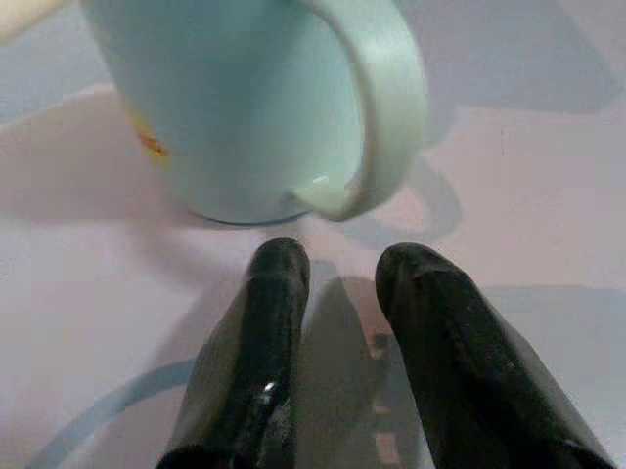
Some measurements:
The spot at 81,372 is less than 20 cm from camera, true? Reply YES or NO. YES
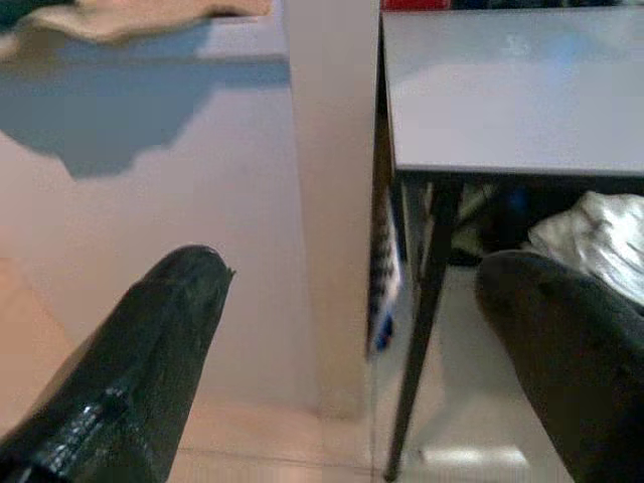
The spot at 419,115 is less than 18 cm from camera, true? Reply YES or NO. NO
